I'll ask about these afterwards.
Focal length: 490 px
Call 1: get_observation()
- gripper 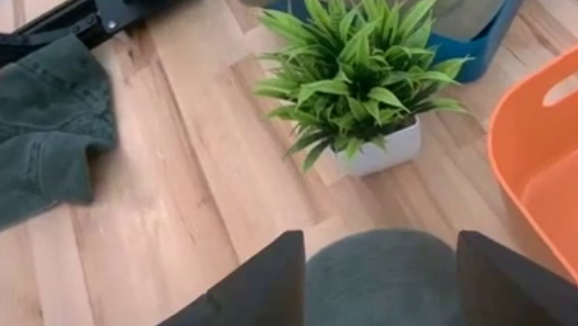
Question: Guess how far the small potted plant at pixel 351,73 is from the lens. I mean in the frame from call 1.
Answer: 292 millimeters.

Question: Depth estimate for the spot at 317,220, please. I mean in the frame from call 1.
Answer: 412 millimeters.

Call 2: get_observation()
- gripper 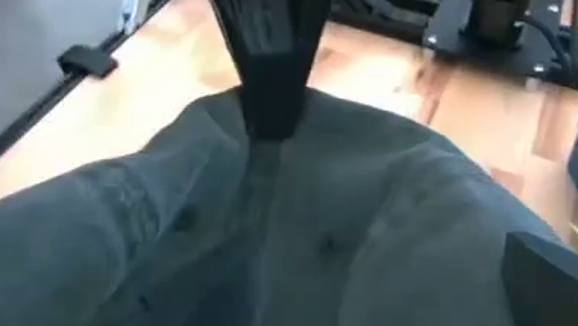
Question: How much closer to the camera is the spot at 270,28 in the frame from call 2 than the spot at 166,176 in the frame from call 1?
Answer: 315 millimeters.

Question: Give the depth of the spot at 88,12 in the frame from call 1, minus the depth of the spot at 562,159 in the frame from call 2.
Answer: 205 millimeters.

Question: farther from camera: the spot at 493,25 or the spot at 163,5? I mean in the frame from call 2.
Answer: The spot at 163,5.

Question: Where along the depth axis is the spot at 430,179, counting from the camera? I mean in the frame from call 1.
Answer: 394 millimeters.

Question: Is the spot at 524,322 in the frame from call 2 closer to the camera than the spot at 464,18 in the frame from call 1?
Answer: Yes.

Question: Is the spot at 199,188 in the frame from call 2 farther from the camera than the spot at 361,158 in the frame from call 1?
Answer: No.

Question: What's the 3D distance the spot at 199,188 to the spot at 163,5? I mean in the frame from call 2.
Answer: 483 millimeters.

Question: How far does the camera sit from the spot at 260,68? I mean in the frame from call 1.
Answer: 502 millimeters.

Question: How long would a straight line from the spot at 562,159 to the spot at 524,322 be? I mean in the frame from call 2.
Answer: 376 millimeters.

